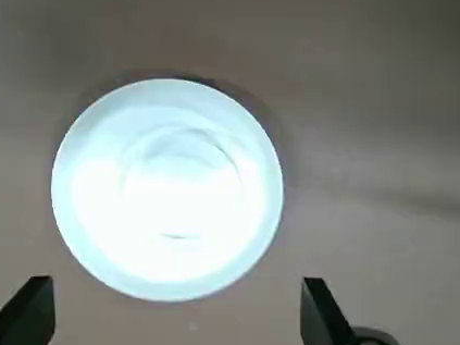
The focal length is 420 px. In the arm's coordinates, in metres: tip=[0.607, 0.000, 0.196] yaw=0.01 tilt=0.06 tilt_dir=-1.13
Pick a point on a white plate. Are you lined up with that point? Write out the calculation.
White plate: pixel (168, 184)
Going straight down, the gripper lands at: (189, 165)
Error right in the image: about -0.018 m
Error up in the image: about -0.016 m
Image right, in the arm's axes = (cos(yaw), sin(yaw)) = (cos(0.01), sin(0.01)) = (1.000, 0.010)
Image up, in the arm's axes = (-sin(yaw), cos(yaw)) = (-0.010, 1.000)
Move = error right * image right + error up * image up = -0.018 * (1.000, 0.010) + (-0.016) * (-0.010, 1.000) = (-0.018, -0.016) m
New position = tip + move = (0.607, 0.000) + (-0.018, -0.016) = (0.589, -0.016) m
Distance to move = sqrt((-0.018)^2 + (-0.016)^2) = 0.024 m
Lined up (within 0.02 m)? 0.024 >= 0.02, so no
